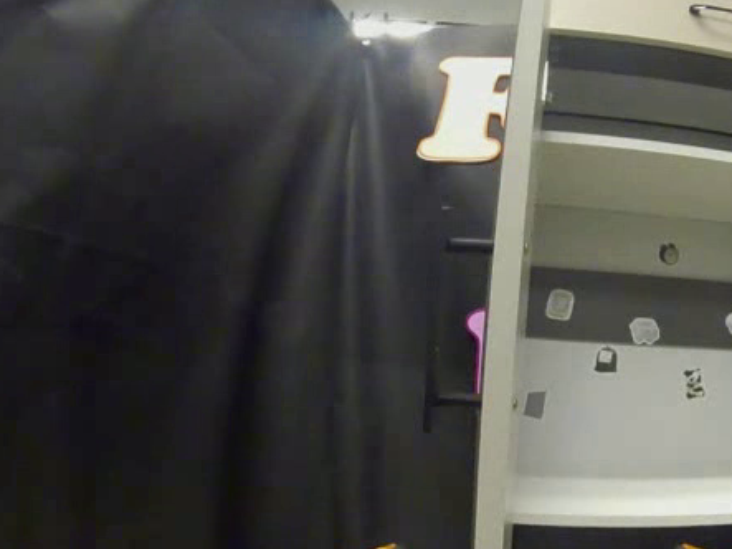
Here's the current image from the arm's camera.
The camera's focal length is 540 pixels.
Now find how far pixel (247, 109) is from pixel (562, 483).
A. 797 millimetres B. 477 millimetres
A.
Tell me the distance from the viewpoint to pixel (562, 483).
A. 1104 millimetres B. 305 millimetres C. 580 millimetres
C.
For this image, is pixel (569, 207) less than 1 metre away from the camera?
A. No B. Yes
B.
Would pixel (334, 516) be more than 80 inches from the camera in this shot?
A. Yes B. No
B.
